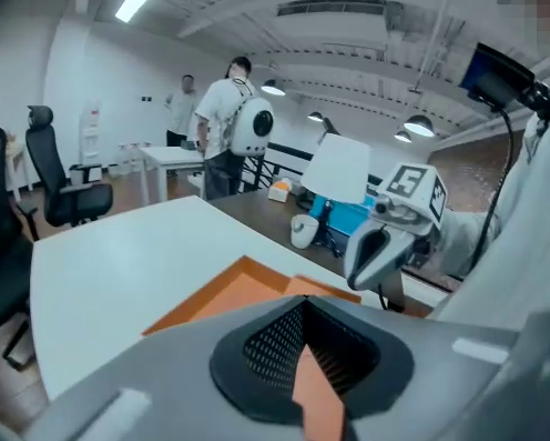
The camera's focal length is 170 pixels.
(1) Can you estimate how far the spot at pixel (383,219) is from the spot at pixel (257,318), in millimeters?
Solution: Approximately 232 millimeters.
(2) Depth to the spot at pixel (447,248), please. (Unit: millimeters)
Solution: Approximately 199 millimeters.
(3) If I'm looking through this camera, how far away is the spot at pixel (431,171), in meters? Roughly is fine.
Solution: Approximately 0.17 meters.
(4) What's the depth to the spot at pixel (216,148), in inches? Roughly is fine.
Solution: Approximately 44 inches.
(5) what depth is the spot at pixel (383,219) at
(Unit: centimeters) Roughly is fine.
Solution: Approximately 22 centimeters.
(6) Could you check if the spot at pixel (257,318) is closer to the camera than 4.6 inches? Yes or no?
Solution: Yes.
